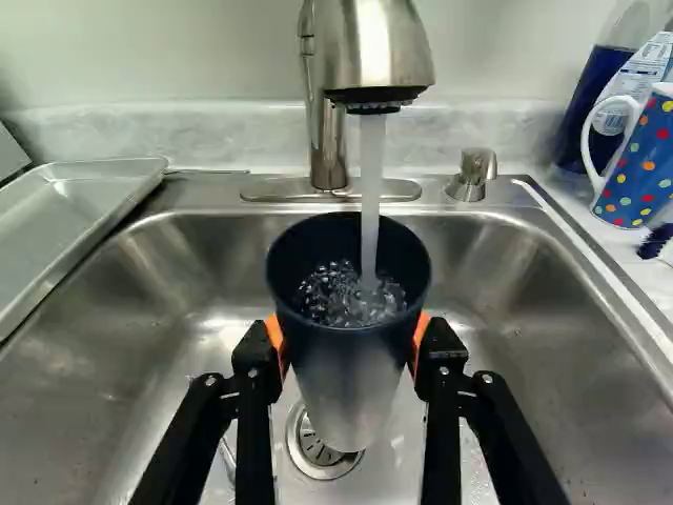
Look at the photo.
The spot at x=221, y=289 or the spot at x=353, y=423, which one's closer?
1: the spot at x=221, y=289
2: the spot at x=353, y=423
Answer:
2
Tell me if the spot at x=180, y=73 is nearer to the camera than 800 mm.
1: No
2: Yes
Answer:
2
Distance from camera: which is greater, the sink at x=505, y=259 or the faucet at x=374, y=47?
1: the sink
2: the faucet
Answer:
1
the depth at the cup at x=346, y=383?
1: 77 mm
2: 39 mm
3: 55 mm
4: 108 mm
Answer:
4
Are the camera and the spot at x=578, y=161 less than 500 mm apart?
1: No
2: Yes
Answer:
2
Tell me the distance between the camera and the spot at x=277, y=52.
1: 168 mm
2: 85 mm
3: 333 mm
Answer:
3
